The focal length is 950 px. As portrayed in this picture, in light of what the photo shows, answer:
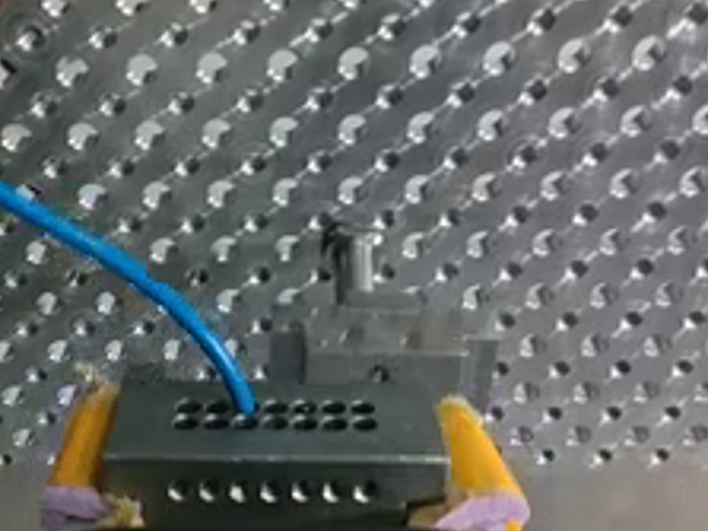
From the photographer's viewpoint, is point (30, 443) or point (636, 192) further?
point (30, 443)

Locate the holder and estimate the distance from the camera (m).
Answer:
(382, 344), 0.175 m

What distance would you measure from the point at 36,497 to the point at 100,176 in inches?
5.72

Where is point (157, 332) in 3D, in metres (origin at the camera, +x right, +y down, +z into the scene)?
(-0.067, 0.023, 0.318)

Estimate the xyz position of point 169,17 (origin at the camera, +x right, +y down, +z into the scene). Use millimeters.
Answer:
(-51, -68, 261)

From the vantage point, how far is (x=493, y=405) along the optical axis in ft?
1.120

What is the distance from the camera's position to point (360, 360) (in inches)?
6.68

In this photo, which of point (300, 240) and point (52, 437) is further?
point (52, 437)

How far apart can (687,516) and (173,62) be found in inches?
10.07

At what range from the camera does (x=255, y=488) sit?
111mm

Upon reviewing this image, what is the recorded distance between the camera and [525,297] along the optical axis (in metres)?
0.317

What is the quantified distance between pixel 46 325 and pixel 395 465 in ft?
0.758

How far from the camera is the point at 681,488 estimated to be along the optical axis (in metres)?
0.366

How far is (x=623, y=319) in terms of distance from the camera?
326 millimetres

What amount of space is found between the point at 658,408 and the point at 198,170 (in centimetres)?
18.1

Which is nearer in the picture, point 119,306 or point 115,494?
point 115,494

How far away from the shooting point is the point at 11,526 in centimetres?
36.7

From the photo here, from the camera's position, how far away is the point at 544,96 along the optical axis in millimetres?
279
